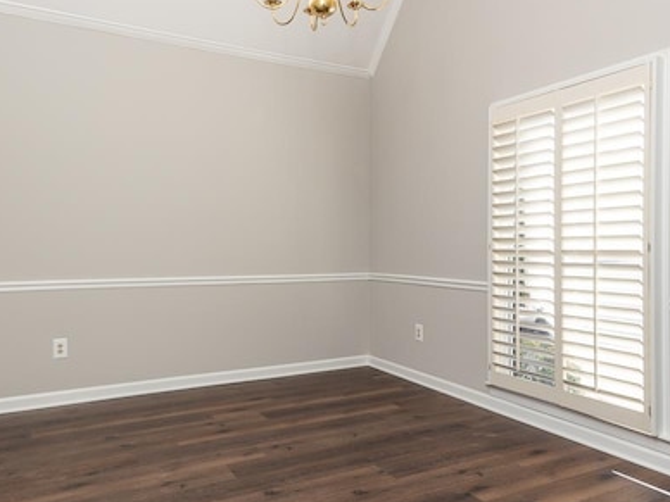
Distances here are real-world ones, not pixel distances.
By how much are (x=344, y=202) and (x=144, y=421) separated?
8.11ft

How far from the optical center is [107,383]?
3.89m

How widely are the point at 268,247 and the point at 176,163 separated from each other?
3.20 feet

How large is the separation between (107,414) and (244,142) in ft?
7.38

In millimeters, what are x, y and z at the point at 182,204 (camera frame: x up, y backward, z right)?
(346, -4175, -1149)

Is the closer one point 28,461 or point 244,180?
point 28,461

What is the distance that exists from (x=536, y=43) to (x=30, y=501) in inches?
139

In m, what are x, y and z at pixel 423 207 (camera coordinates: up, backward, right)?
(0.33, -4.31, 0.68)

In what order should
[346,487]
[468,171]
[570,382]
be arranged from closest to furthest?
[346,487], [570,382], [468,171]

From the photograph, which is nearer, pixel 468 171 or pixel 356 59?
pixel 468 171

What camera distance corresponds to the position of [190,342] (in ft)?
13.8

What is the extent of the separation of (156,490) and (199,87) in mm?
2942

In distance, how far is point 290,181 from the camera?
4.66 m

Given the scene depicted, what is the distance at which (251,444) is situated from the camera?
3044 mm

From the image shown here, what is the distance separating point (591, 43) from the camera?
9.93ft

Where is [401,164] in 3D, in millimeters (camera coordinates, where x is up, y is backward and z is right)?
(700, -4581, 538)

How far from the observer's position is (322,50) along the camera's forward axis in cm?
467

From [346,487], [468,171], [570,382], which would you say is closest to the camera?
[346,487]

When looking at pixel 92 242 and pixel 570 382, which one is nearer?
pixel 570 382

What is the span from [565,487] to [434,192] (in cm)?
228

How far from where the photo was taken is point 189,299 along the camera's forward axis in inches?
165

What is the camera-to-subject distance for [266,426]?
10.9 feet

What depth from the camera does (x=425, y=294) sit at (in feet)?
14.1
